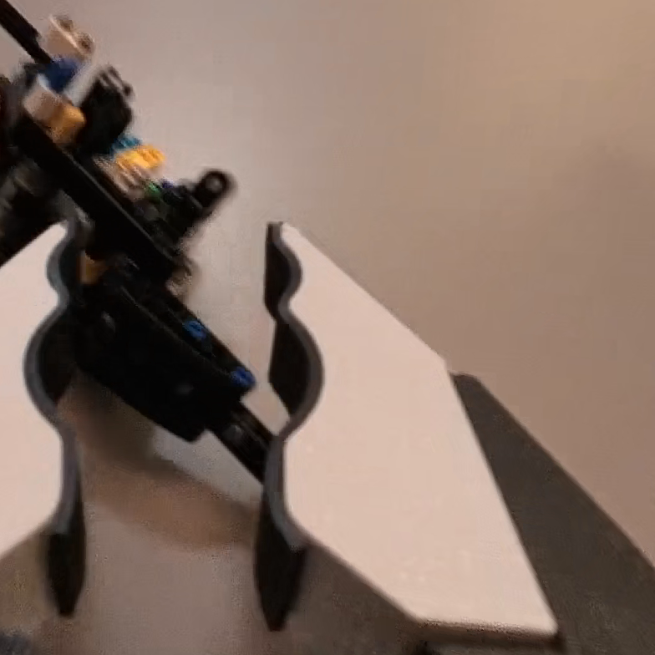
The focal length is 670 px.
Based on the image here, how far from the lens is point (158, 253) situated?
0.15 m

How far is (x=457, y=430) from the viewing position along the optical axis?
0.09m

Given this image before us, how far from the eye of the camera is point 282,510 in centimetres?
7.5

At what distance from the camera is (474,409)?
93 millimetres

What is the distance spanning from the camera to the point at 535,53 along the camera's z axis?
295 millimetres

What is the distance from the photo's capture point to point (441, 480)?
0.271 ft
